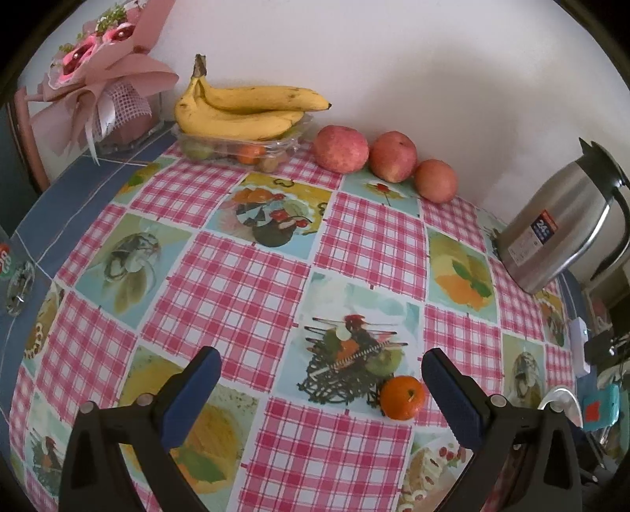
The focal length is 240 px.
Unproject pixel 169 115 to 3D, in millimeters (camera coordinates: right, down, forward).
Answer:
(-314, -339, 349)

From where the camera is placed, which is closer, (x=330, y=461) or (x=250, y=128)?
(x=330, y=461)

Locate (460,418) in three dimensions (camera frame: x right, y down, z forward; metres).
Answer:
(0.052, 0.052, 0.067)

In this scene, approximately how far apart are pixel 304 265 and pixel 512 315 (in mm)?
291

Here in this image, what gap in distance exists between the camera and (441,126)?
11.62 inches

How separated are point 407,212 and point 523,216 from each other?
200 millimetres

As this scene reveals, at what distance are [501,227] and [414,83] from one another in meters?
0.309

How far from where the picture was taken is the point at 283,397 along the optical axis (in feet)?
0.551

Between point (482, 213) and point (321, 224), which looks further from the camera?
point (482, 213)

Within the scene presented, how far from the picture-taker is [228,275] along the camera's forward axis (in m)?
0.212

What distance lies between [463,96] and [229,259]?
0.401m

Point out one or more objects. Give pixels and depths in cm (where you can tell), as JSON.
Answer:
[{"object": "small orange", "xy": [403, 397], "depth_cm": 15.6}, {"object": "pink bouquet", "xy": [99, 67]}]

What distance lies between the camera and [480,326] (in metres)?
0.236

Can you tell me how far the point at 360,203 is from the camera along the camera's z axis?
0.975 feet

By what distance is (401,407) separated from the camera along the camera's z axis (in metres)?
0.153

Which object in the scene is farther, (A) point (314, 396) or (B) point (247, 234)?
(B) point (247, 234)

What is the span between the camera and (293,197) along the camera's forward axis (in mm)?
280

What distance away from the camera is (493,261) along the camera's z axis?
306 millimetres
